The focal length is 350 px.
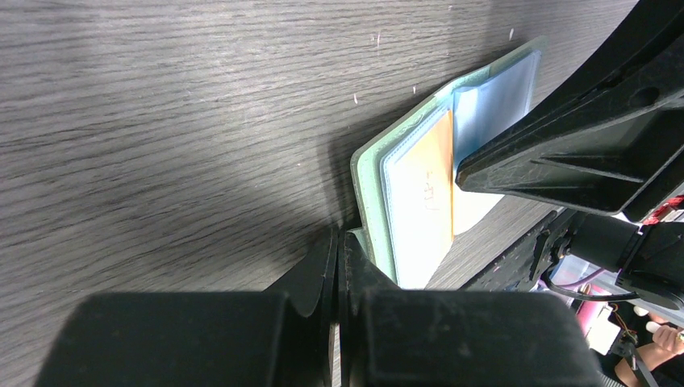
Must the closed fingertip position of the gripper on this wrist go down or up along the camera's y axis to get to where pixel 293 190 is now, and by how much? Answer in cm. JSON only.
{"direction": "up", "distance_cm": 2.0}

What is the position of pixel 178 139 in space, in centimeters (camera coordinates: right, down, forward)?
(-4.5, -1.5, 9.5)

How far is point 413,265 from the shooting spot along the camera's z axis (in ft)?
0.59

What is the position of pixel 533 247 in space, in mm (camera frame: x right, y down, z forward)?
(215, 60, 388)

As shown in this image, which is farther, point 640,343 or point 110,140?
point 640,343

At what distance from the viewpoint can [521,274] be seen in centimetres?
38.7

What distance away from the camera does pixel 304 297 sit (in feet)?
0.26

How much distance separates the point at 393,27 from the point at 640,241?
1.392 feet

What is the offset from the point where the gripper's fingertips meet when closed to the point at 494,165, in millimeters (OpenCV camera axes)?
(76, -32, 16)

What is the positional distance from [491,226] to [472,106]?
136 millimetres

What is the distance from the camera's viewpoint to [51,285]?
0.09 meters

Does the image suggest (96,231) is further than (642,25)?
No

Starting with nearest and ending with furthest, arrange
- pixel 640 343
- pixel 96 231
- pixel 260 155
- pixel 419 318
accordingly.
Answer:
pixel 419 318 → pixel 96 231 → pixel 260 155 → pixel 640 343

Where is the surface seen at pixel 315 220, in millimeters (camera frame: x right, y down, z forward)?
(-11, 11, 142)

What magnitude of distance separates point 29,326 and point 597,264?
508 millimetres

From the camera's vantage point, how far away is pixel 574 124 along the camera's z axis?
148 millimetres

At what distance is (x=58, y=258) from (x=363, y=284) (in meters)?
0.08

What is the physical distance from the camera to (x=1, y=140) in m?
0.07

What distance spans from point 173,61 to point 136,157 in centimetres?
2.6

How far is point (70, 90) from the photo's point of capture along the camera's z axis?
76 mm

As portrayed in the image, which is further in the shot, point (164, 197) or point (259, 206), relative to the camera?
point (259, 206)

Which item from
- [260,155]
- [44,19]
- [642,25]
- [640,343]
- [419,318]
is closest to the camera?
[419,318]

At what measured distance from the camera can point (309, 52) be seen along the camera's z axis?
0.365ft

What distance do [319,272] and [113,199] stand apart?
57 millimetres

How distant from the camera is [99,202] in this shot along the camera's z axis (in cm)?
8.8

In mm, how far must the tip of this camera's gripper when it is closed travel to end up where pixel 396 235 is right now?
30

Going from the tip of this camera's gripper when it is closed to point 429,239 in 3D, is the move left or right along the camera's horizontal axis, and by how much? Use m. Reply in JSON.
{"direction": "right", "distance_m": 0.050}
